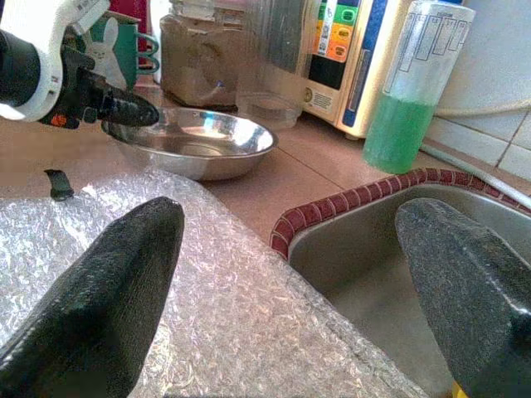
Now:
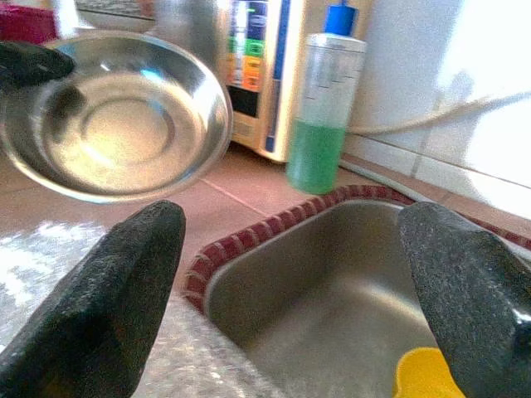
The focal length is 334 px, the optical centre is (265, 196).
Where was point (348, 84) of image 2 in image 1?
[449, 57]
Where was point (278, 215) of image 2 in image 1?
[355, 190]
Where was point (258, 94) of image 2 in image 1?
[343, 64]
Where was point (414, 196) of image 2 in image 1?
[499, 186]
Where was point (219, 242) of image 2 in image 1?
[300, 208]
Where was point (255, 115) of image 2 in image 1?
[337, 87]
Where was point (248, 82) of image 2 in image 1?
[334, 51]
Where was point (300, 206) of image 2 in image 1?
[377, 183]
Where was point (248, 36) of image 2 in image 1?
[340, 3]
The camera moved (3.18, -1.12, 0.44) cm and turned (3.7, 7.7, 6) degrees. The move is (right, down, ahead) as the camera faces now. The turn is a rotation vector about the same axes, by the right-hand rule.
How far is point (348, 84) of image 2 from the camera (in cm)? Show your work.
In image 1: (449, 57)
Lens distortion: small
Corrected for the turn = (449, 57) rotated by (-3.7, -7.7, -6) degrees = (378, 74)
Parallax in x = 378 - 348 = 30 px
Pixels from centre = 378 - 265 = 113 px
Depth = (focal length * move right - pixels from centre * move ahead) / parallax = (334 * 3.18 - 113 * 0.44) / 30 = (1062.12 - 49.72) / 30 = 1012.4 / 30 = 33.7 cm
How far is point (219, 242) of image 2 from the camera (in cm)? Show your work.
In image 1: (300, 208)
Lens distortion: small
Corrected for the turn = (300, 208) rotated by (-3.7, -7.7, -6) degrees = (257, 228)
Parallax in x = 257 - 219 = 38 px
Pixels from centre = 257 - 265 = -8 px
Depth = (focal length * move right - pixels from centre * move ahead) / parallax = (334 * 3.18 - (-8) * 0.44) / 38 = (1062.12 - (-3.52)) / 38 = 1065.64 / 38 = 28.0 cm
